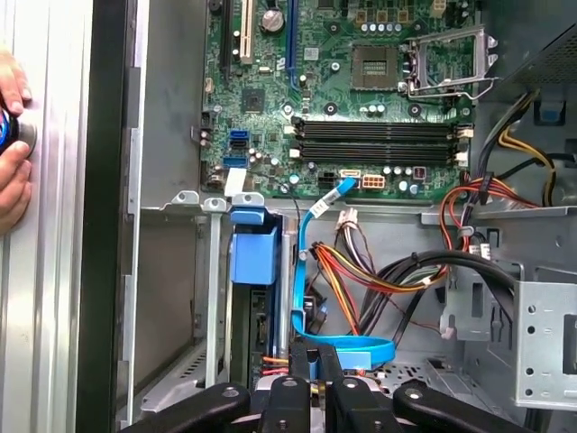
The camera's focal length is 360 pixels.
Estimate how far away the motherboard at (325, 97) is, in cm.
32.7
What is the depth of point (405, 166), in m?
0.317
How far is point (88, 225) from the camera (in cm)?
18.1
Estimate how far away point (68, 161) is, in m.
0.369
